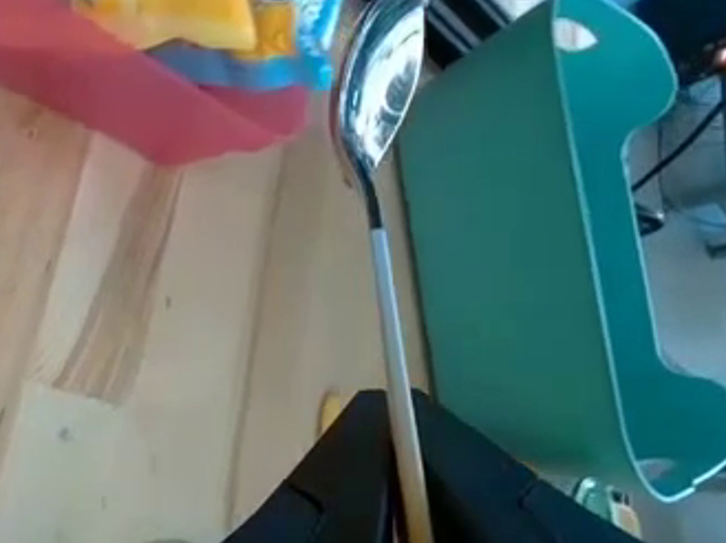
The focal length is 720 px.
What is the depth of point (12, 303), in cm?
25.9
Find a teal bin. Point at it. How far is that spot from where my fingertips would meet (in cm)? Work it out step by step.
Where the fingertips would meet: pixel (407, 428), depth ≈ 10.9 cm
Teal bin: pixel (552, 376), depth ≈ 37.1 cm
Forward = object depth - fingertip depth = 37.1 - 10.9 = 26.2 cm
Right of the fingertips ≈ 10.0 cm
Down from the fingertips ≈ 1.8 cm
Total distance = √(forward² + right² + down²) = √(26.2² + 10.0² + 1.8²) = 28.1 cm
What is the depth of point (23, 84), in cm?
26.7
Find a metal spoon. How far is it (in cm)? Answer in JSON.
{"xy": [371, 98], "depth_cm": 12.5}
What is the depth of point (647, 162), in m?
3.214
